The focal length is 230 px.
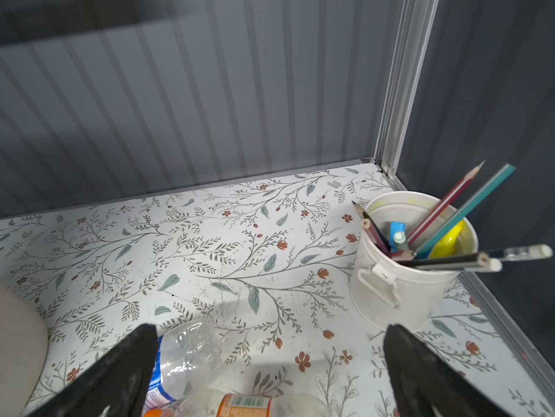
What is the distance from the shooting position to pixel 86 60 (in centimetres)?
35.9

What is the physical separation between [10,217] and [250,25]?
638 mm

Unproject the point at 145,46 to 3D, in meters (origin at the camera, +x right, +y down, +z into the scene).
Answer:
(-0.208, -0.239, 0.357)

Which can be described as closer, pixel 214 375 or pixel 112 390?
pixel 112 390

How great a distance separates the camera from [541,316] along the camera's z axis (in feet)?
0.88

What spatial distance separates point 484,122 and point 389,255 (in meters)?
0.23

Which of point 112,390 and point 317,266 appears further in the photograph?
point 317,266

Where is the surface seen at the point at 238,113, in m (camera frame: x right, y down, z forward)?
(-0.075, -0.169, 0.440)

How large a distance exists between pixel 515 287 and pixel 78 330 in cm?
54.9

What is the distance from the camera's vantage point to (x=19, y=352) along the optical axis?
247mm

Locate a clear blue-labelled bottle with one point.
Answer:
(185, 357)

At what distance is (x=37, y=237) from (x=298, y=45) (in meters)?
0.58

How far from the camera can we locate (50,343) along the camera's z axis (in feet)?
0.95

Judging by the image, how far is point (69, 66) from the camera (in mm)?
362

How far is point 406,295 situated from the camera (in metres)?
0.21

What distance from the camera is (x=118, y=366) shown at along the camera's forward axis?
0.235 feet

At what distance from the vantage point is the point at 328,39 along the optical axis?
1.253 feet

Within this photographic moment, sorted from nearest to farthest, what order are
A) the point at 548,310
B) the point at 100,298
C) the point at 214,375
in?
1. the point at 214,375
2. the point at 548,310
3. the point at 100,298
